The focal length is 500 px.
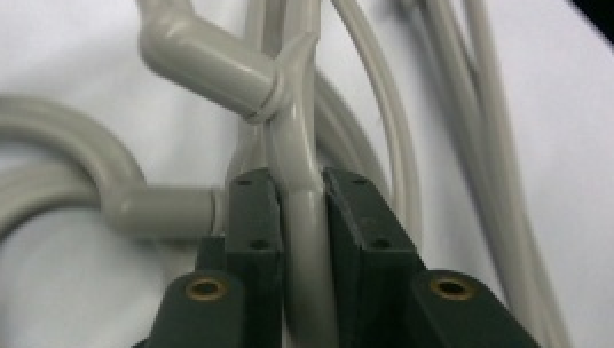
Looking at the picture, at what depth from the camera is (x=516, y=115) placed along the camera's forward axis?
247mm

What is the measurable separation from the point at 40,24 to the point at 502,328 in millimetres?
143

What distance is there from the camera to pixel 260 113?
0.097 meters

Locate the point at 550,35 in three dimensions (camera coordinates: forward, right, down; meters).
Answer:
(0.297, 0.138, -0.079)

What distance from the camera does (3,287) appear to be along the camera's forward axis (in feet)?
0.356

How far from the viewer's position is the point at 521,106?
251 millimetres

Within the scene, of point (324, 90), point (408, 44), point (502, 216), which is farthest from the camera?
point (408, 44)

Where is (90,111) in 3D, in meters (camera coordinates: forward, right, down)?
(0.137, -0.062, -0.018)

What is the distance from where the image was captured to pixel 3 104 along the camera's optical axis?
120 mm

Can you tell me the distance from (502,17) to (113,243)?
241 millimetres

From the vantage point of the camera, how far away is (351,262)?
8.2 centimetres

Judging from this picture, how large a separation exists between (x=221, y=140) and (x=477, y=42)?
15.3cm

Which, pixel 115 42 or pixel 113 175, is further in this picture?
pixel 115 42

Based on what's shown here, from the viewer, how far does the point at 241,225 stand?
0.281ft

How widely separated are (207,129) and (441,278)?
0.324ft

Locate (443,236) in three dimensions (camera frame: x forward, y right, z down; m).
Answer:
(0.189, 0.050, 0.023)

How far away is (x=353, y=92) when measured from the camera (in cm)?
19.6

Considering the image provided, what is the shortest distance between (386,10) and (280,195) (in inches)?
6.09

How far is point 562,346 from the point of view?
19.6 cm

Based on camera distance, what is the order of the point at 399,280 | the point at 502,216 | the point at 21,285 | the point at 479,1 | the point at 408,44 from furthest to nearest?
the point at 479,1, the point at 408,44, the point at 502,216, the point at 21,285, the point at 399,280

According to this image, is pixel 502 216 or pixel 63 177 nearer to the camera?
pixel 63 177

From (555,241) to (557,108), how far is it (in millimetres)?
81

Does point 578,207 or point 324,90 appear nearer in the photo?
point 324,90
